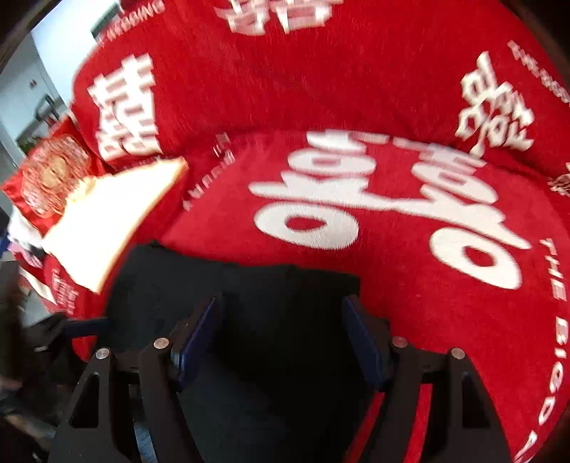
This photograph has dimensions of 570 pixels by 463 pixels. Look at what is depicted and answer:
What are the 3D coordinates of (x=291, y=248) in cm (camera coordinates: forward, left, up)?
(24.3, -1.5, -0.4)

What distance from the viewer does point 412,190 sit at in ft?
0.82

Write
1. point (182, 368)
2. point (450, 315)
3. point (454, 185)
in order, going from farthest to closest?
1. point (454, 185)
2. point (450, 315)
3. point (182, 368)

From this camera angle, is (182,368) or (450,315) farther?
(450,315)

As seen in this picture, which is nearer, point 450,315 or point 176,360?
point 176,360

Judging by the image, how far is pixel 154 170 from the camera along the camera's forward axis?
1.537 ft

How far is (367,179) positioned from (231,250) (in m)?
0.21

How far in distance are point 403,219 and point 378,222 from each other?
0.03m

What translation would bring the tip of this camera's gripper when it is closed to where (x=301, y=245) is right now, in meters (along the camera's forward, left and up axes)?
(0.113, -0.025, 0.036)

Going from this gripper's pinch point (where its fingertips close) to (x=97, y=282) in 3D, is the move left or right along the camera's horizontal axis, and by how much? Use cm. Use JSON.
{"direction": "left", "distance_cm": 33.4}

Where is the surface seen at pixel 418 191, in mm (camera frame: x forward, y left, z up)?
(247, -188, 72)

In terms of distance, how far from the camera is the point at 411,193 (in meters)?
0.25

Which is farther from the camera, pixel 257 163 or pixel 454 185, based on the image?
pixel 257 163

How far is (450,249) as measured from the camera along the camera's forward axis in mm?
185

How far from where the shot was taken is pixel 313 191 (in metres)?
0.29

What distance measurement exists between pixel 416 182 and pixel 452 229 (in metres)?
0.09

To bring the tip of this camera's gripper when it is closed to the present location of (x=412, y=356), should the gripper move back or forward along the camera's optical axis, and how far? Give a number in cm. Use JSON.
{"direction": "back", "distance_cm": 6.5}

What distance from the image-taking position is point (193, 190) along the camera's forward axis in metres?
0.43

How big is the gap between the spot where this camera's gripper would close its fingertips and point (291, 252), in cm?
11.6

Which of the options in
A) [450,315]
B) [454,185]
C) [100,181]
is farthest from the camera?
[100,181]

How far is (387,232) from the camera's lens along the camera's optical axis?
0.22 meters

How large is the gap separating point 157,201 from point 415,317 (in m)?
0.46

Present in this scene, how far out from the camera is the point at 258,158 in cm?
37.3

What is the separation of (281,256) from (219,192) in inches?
7.41

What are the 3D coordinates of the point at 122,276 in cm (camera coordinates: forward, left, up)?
(23.2, 19.9, -4.0)

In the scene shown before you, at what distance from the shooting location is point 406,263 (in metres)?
0.20

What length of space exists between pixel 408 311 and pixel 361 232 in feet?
0.33
